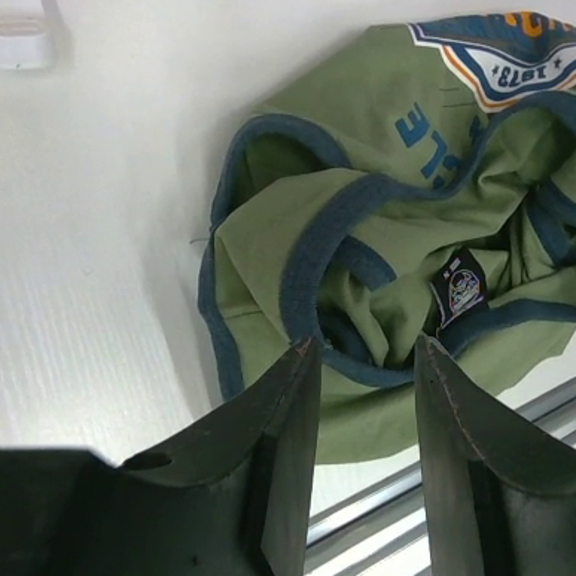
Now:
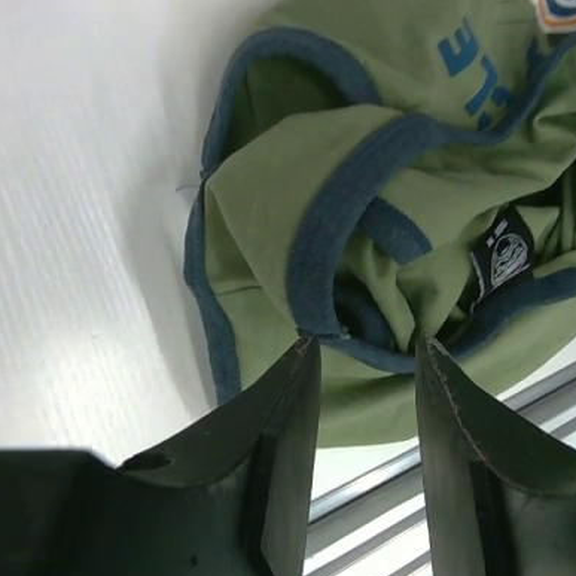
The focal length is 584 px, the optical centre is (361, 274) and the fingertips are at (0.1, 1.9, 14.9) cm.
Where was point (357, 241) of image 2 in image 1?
[336, 274]
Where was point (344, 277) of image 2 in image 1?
[327, 307]
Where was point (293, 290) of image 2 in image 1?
[286, 308]
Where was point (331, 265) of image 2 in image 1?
[314, 285]
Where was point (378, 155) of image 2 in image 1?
[349, 204]
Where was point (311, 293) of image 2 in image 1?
[300, 309]
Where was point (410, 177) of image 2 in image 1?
[375, 222]
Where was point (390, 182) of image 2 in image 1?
[359, 224]
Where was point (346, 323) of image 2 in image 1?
[329, 337]
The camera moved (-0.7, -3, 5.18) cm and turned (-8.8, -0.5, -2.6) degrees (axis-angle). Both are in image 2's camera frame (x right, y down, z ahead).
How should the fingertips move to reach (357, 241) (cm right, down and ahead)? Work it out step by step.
Match in image 1: (336, 274)
Lens distortion: small
Without the rotation = (336, 274) rotated by (8.8, 0.5, 2.6) degrees = (343, 183)
Parallax in y = 183 − 241 = -58 px
Pixels from centre = 183 − 274 = -91 px
Depth = (focal length × move down − pixels from centre × move ahead) / parallax = (584 × (-3) − (-91) × 5.18) / (-58) = (-1752 − (-471.38)) / (-58) = -1280.62 / (-58) = 22.1 cm
Right of the camera = (x − centre x) × depth / focal length = (357 − 361) × 22.1 / 584 = -0.2 cm
Down from the camera = (y − centre y) × depth / focal length = (241 − 274) × 22.1 / 584 = -1.2 cm
Offset = (right, down, depth) − fingertips = (-0.2, -1.2, 22.1) − (0.1, 1.9, 14.9) = (-0.3, -3.1, 7.2) cm
Is that point where the fingertips would close? no
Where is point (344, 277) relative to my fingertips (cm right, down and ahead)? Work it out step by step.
Match in image 1: (327, 307)
Lens distortion: small
Without the rotation = (327, 307) rotated by (8.8, 0.5, 2.6) degrees = (333, 216)
Parallax in y = 216 − 277 = -61 px
Pixels from centre = 216 − 274 = -58 px
Depth = (focal length × move down − pixels from centre × move ahead) / parallax = (584 × (-3) − (-58) × 5.18) / (-61) = (-1752 − (-300.44)) / (-61) = -1451.56 / (-61) = 23.8 cm
Right of the camera = (x − centre x) × depth / focal length = (344 − 361) × 23.8 / 584 = -0.7 cm
Down from the camera = (y − centre y) × depth / focal length = (277 − 274) × 23.8 / 584 = 0.1 cm
Offset = (right, down, depth) − fingertips = (-0.7, 0.1, 23.8) − (0.1, 1.9, 14.9) = (-0.8, -1.8, 8.9) cm
Is that point where the fingertips would close? no
